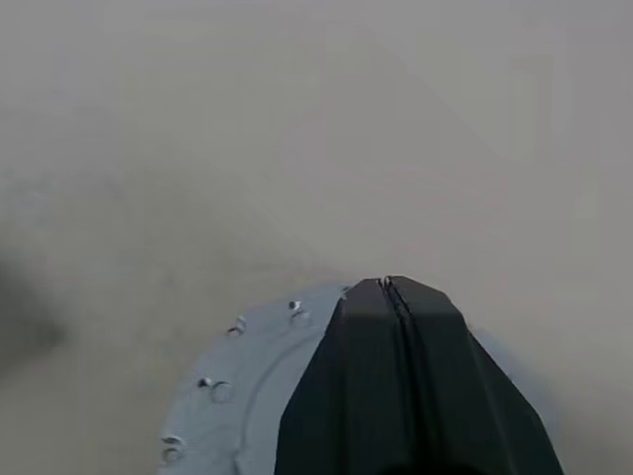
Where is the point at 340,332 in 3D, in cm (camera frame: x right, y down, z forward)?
(0.3, 1.2, 7.3)

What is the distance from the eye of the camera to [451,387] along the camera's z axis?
2.49 inches

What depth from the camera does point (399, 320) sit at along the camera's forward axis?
73 millimetres

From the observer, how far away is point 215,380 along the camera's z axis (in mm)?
112

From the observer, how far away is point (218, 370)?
0.375 ft

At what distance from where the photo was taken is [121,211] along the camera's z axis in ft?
0.772

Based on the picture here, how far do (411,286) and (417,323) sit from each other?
0.015 metres

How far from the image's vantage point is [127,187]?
0.805ft

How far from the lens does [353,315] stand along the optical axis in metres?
0.075

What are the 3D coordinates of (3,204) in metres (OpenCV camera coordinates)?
(-0.134, -0.014, 0.241)

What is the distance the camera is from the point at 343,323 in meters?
0.074

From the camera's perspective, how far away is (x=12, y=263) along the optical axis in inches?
8.54

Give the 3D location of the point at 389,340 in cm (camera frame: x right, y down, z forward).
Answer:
(0.9, 1.3, 6.9)
